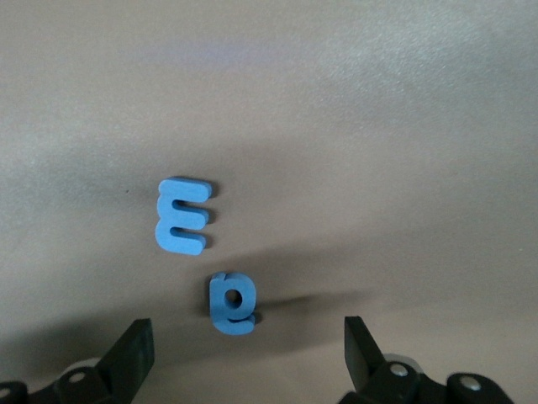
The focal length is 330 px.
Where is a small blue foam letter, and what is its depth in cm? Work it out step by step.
Pixel: (232, 317)
Endpoints: (232, 273), (232, 334)
Size in pixels = 334 - 273 = 61 px
True size ≈ 3.3 cm
Distance from the camera = focal length · true size / size in pixels = 330 · 3.3 / 61 = 17.9 cm
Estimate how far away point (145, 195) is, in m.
0.162
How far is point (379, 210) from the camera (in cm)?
16.2
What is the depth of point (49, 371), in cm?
18.8
